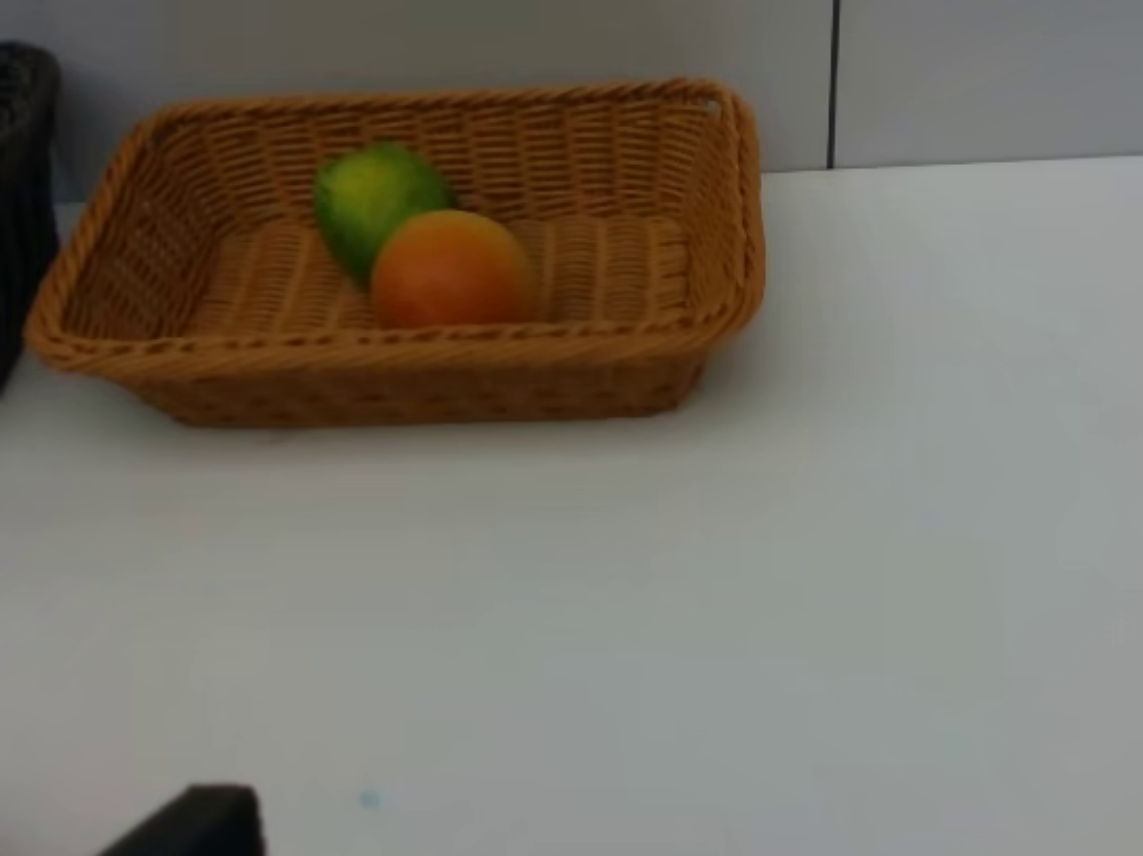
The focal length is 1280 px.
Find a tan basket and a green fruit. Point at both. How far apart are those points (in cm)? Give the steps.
Tan basket: at (195, 294), depth ≈ 60.7 cm
Green fruit: at (382, 184), depth ≈ 56.1 cm
Difference across the image ≈ 10.6 cm
Depth difference = 60.7 - 56.1 = 4.6 cm
Straight-line distance = √(difference across the image² + depth difference²) = √(10.6² + 4.6²) = 11.6 cm
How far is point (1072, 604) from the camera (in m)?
0.472
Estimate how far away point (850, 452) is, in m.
0.531
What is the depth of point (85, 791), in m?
0.438
